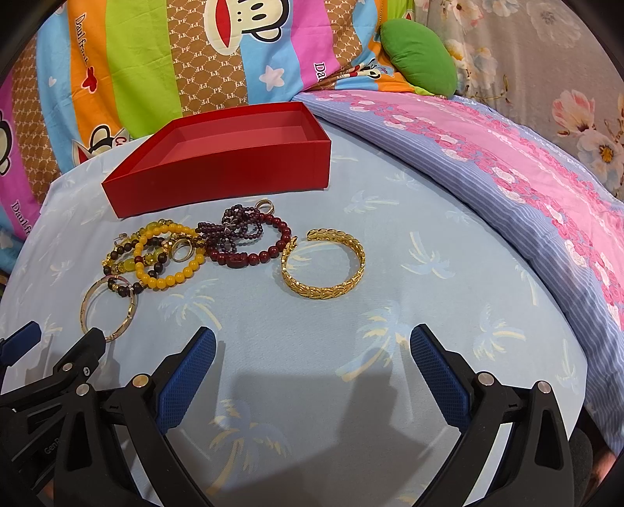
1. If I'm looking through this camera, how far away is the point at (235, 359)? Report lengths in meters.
It's about 0.119m away.
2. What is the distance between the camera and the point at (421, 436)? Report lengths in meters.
Around 0.088m.
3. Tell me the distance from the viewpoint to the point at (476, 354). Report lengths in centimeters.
Maybe 11.6cm.
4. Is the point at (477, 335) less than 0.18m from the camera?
yes
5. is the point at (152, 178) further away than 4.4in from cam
yes
